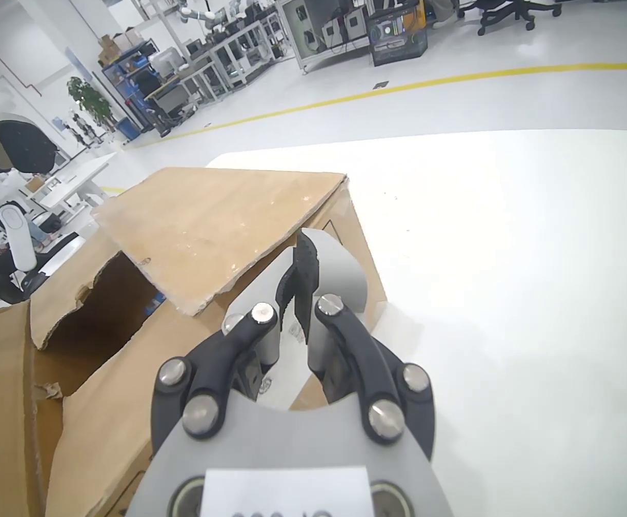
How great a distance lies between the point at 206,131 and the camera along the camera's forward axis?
3.27m

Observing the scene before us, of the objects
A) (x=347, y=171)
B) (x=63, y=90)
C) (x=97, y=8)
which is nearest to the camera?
(x=347, y=171)

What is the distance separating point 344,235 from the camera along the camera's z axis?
6.78 inches

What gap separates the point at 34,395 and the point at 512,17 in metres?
3.62

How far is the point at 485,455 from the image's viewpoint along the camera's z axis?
0.17 meters

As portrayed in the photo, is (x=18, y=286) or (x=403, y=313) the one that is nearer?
(x=403, y=313)

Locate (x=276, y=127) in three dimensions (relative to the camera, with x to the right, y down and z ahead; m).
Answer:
(-0.397, -1.305, 2.392)

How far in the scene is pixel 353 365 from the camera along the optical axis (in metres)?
0.07

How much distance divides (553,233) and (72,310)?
460mm

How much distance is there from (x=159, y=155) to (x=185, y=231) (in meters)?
4.30

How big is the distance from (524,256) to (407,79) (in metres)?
2.35

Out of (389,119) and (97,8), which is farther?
(97,8)

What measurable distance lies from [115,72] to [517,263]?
273.22 inches

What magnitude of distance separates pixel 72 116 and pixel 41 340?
761.6 centimetres

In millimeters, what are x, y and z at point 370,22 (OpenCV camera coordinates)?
(549, -2245, 2200)

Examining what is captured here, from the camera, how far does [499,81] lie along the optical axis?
1.51 m

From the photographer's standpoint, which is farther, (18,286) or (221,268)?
(18,286)

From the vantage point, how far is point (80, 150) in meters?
5.13

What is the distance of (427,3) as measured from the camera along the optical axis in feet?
7.87

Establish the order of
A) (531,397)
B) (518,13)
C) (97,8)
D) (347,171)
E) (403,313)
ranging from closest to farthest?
(531,397)
(403,313)
(347,171)
(518,13)
(97,8)

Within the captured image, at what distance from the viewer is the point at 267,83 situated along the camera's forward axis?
3640mm

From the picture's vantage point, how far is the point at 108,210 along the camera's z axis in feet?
0.84

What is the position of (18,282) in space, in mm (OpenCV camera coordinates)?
(-2143, 178, 1525)
